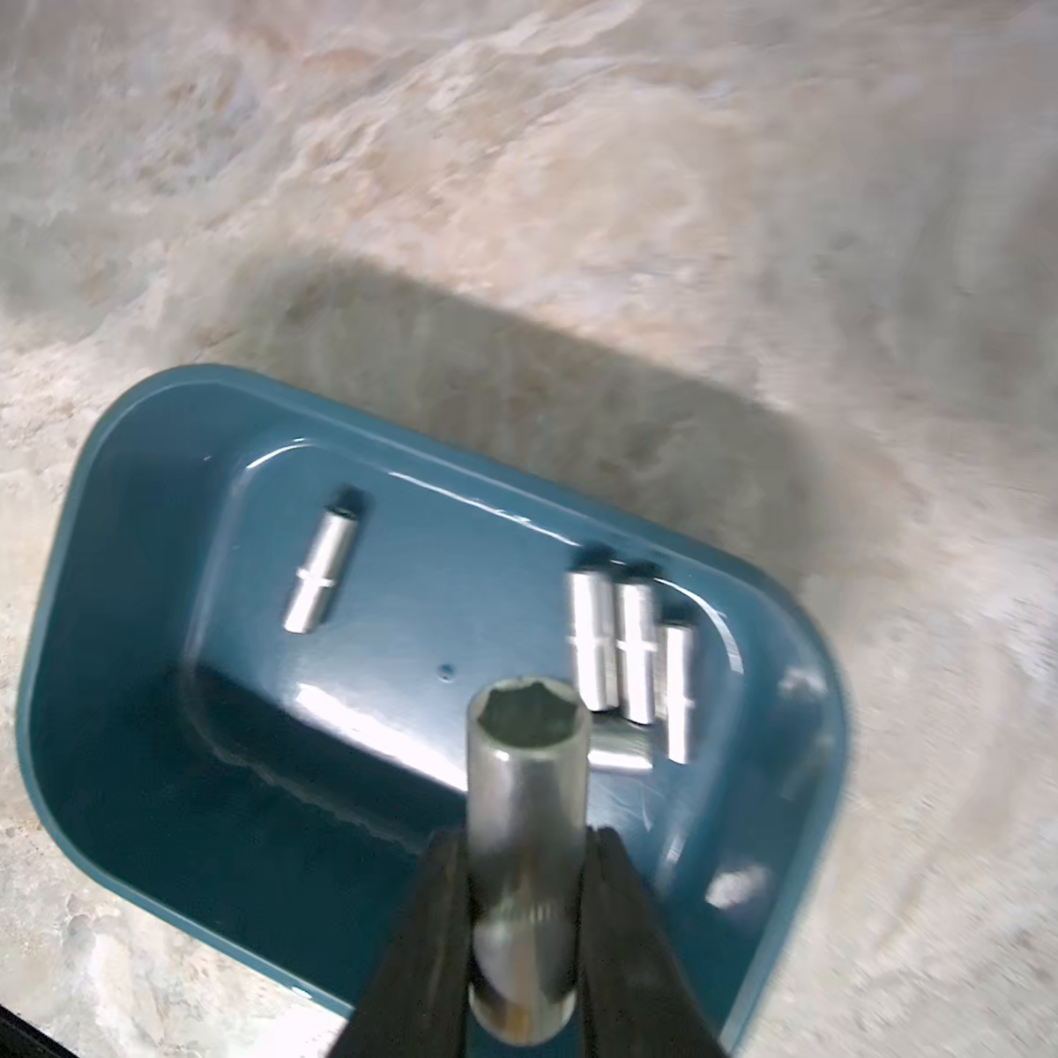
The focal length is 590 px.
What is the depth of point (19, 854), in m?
0.27
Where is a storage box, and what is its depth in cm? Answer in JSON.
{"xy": [112, 733], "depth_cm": 22.4}
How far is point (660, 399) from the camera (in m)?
0.22
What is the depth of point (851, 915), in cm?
22.1
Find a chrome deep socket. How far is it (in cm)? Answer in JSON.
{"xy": [530, 779], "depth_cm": 6.9}
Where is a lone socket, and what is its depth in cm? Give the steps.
Position in the image: (322, 571)
Opposite edges: (296, 633), (345, 506)
Apparent size = √((345 - 296)² + (633 - 506)²) = 136 px
Actual size ≈ 5.3 cm
Distance = focal length · actual size / apparent size = 590 · 5.3 / 136 = 23.0 cm
